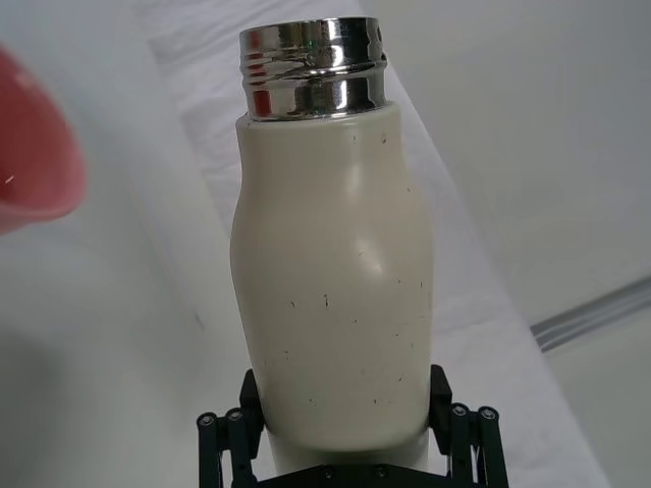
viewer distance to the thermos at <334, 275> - 11.5 centimetres
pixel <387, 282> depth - 11.9 centimetres
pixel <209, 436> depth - 14.2 centimetres
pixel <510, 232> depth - 72.7 centimetres
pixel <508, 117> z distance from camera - 70.9 centimetres
